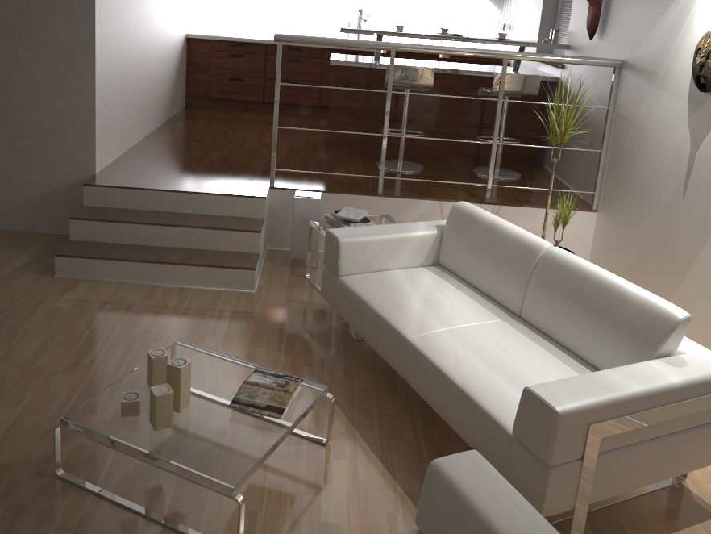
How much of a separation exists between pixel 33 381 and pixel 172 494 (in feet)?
3.33

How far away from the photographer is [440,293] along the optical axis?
139 inches

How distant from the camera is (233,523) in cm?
256

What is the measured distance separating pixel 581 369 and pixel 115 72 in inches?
149

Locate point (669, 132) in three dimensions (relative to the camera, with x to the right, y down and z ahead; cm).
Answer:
(177, -76, 397)

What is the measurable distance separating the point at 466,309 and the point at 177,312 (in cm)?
162

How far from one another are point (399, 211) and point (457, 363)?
7.12 ft

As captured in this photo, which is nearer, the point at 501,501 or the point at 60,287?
the point at 501,501

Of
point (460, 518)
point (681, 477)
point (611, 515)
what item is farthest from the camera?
point (681, 477)

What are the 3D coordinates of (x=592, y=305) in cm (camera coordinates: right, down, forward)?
(97, 15, 299)

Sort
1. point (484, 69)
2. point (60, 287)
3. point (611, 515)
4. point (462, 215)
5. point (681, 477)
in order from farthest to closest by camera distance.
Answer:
point (484, 69), point (60, 287), point (462, 215), point (681, 477), point (611, 515)

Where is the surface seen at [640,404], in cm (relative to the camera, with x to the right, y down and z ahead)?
(95, 45, 248)

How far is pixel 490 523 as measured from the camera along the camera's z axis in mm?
1822

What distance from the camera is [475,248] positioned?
143 inches

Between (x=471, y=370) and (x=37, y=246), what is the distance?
3196 millimetres

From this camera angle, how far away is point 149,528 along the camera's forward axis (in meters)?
2.51

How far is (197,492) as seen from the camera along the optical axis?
2.69 metres

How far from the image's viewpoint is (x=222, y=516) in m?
2.59

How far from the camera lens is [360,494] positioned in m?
2.76

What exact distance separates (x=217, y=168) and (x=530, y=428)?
3.44 meters

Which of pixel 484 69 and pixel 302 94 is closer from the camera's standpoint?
pixel 484 69

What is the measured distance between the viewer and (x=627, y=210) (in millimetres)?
4507

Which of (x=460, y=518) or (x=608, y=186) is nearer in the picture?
(x=460, y=518)
